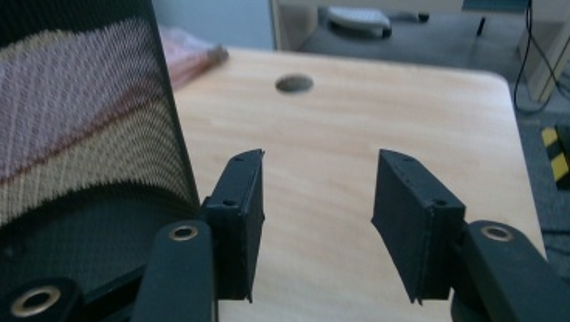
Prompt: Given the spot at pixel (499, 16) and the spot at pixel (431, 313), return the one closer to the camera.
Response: the spot at pixel (431, 313)

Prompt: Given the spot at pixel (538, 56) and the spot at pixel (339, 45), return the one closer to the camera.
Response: the spot at pixel (538, 56)

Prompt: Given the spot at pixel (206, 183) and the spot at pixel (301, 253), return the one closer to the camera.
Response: the spot at pixel (301, 253)

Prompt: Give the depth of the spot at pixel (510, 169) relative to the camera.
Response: 29.3 cm

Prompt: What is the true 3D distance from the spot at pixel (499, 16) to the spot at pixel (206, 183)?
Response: 138.6 cm

